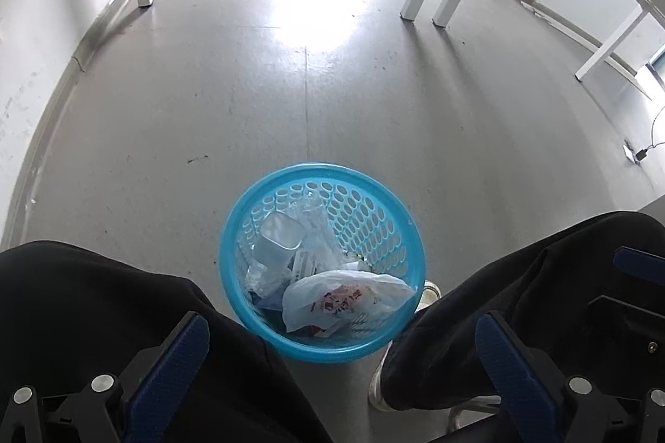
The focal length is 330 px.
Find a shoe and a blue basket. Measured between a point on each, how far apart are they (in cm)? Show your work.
Shoe: pixel (374, 402), depth ~ 54.8 cm
Blue basket: pixel (371, 222), depth ~ 50.3 cm
Difference in the image plane ~ 33.3 cm
Depth difference = 54.8 - 50.3 = 4.5 cm
Distance = sqrt(difference in the image plane**2 + depth difference**2) = sqrt(33.3**2 + 4.5**2) = 33.6 cm
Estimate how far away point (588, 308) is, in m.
0.20
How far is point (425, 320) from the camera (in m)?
0.47
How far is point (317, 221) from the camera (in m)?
0.46
